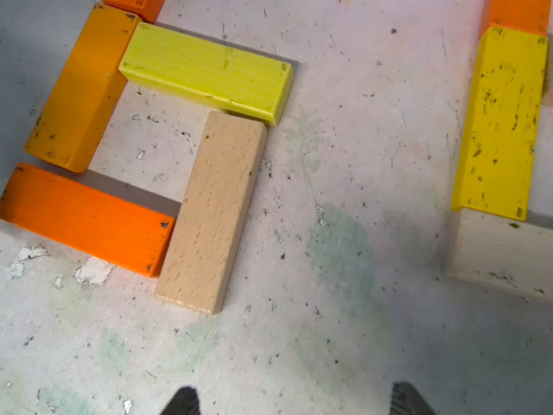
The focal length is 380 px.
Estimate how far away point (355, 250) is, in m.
0.19
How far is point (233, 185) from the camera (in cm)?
18.6
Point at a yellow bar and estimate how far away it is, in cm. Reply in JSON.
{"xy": [494, 175], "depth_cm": 17.5}
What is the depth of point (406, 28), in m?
0.21
